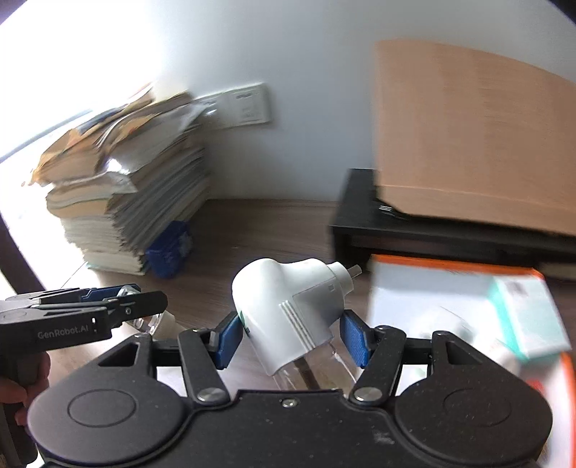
Of the spot at pixel [288, 187] and the spot at pixel [104, 113], the more distant from the viewpoint is the spot at pixel [288, 187].
Along the camera's viewing axis, the spot at pixel [213, 443] is 1.6 inches out.
From the lens, the brown wooden desk near [252, 230] is about 19.1 inches away.
